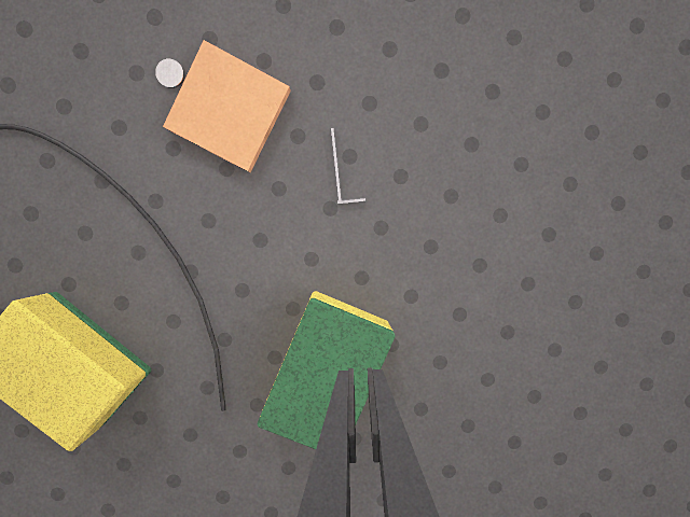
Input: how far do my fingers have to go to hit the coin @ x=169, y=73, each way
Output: 4.9 inches left, 5.6 inches up, 4.8 inches forward
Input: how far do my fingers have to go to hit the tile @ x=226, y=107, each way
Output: 3.4 inches left, 4.8 inches up, 4.5 inches forward
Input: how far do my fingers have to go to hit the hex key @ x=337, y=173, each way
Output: 0.5 inches left, 3.1 inches up, 4.4 inches forward
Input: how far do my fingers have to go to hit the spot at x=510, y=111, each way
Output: 4.1 inches right, 4.7 inches up, 5.1 inches forward
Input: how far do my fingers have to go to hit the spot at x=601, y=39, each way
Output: 6.4 inches right, 6.5 inches up, 5.6 inches forward
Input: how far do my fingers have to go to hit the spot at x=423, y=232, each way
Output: 1.8 inches right, 1.6 inches up, 4.2 inches forward
